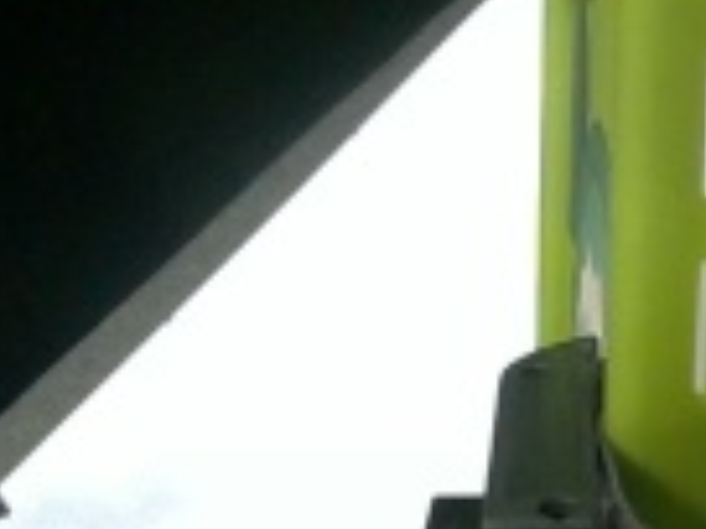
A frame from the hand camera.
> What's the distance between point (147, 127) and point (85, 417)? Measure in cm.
66.2 centimetres
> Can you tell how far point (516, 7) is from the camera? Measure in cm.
That's 56.4 centimetres.
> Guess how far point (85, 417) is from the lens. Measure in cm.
Close to 51.7 centimetres.
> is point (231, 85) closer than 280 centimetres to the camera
Yes.
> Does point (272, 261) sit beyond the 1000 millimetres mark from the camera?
No.
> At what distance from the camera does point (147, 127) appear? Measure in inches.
That's 45.1 inches.
